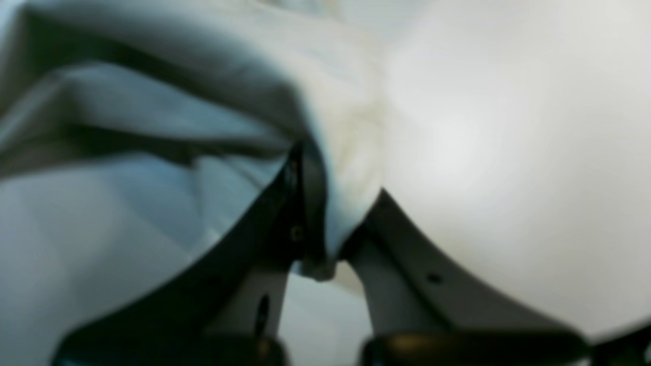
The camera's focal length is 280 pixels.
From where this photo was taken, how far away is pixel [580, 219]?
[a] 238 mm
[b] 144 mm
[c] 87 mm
a
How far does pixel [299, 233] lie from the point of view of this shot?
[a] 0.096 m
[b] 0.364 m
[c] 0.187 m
a
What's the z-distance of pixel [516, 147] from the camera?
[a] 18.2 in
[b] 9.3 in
b
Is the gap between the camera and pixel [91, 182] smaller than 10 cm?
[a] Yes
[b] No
b
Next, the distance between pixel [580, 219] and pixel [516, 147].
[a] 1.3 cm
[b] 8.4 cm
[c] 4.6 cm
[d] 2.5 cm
b
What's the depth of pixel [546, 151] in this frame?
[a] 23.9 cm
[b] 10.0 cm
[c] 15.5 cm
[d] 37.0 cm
a
